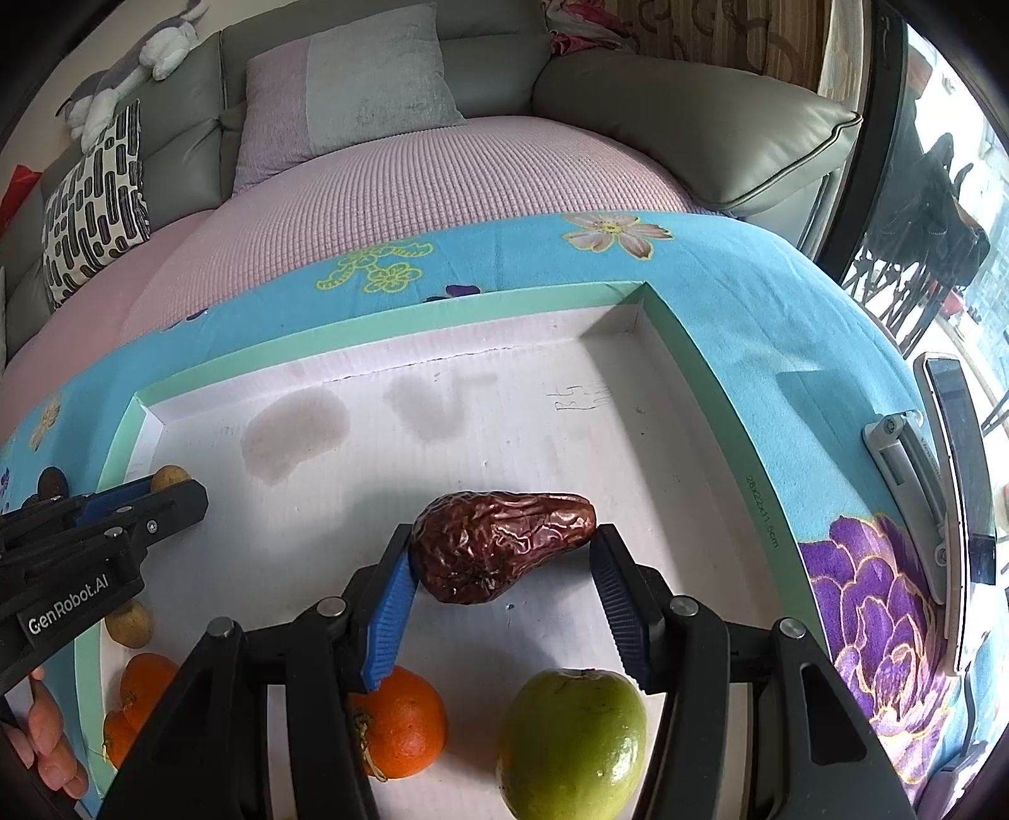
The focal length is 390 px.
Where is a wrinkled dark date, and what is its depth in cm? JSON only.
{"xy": [474, 545], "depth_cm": 9.8}
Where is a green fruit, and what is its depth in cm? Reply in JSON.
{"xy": [572, 733], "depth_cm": 6.5}
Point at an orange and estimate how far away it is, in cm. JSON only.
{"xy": [401, 721], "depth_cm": 7.3}
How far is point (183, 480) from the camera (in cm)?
12.8
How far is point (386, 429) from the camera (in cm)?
15.7
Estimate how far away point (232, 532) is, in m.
0.132
